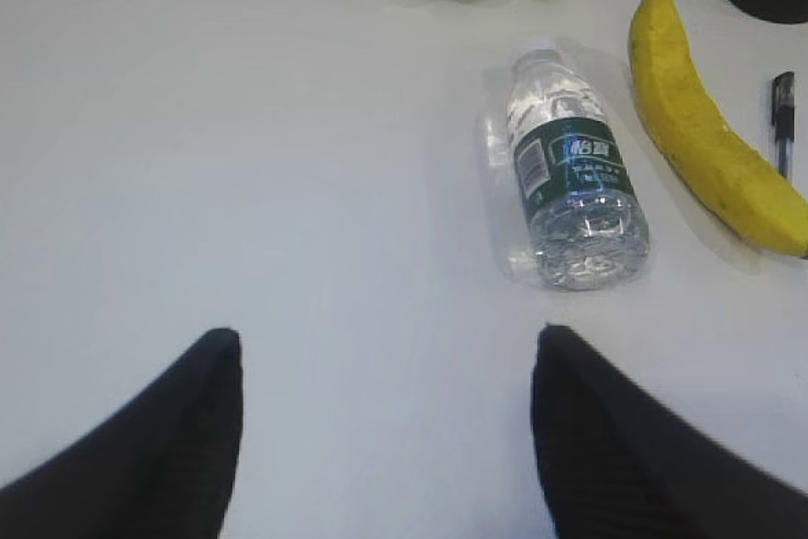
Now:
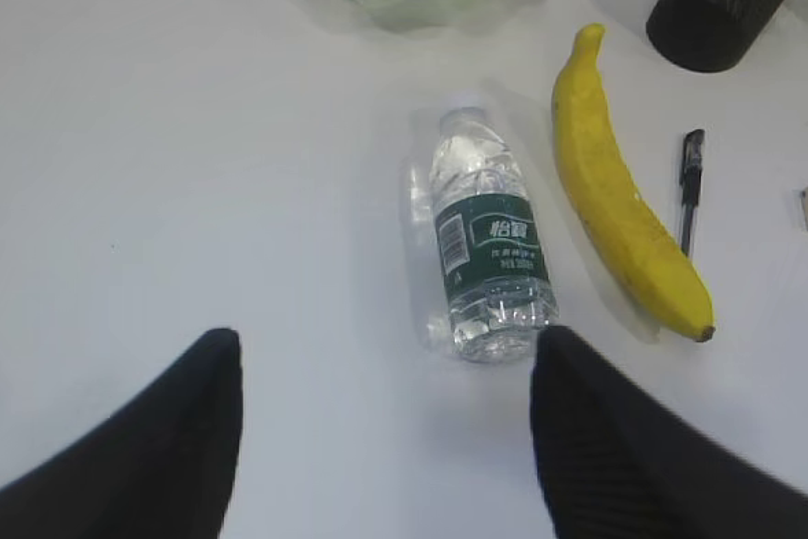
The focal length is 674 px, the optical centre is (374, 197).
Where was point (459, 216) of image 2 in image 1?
[538, 141]
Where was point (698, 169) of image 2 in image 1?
[791, 107]
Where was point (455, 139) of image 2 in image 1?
[529, 78]
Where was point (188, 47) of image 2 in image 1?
[269, 24]
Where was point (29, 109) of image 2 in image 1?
[125, 80]
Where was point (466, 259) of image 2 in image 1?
[547, 178]
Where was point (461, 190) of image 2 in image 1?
[537, 118]
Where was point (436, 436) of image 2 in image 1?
[523, 359]
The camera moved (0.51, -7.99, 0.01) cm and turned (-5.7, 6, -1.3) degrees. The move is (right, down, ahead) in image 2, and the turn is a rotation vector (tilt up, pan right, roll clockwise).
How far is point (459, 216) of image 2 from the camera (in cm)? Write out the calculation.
Same point in image 1: (538, 141)
Lens distortion: small
Corrected for the turn = (538, 141) rotated by (5.7, -6, 1.3) degrees = (468, 77)
Parallax in y = 77 - 216 = -139 px
Pixels from centre = 77 - 197 = -120 px
Depth = (focal length × move down - pixels from centre × move ahead) / parallax = (674 × (-7.99) - (-120) × 0.01) / (-139) = (-5385.26 - (-1.2)) / (-139) = -5384.06 / (-139) = 38.7 cm
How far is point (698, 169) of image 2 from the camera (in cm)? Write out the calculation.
Same point in image 1: (791, 107)
Lens distortion: small
Corrected for the turn = (791, 107) rotated by (5.7, -6, 1.3) degrees = (708, 53)
Parallax in y = 53 - 169 = -116 px
Pixels from centre = 53 - 197 = -144 px
Depth = (focal length × move down - pixels from centre × move ahead) / parallax = (674 × (-7.99) - (-144) × 0.01) / (-116) = (-5385.26 - (-1.44)) / (-116) = -5383.82 / (-116) = 46.4 cm
